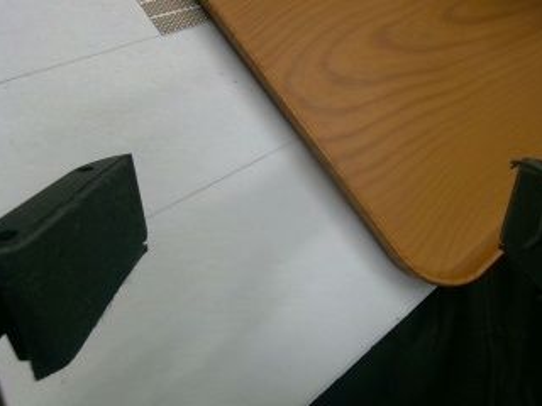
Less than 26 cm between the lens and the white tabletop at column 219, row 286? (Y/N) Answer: Y
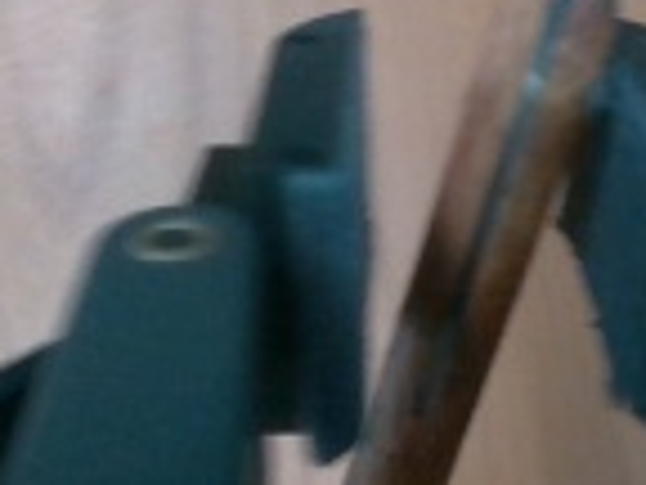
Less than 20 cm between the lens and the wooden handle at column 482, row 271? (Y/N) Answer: Y
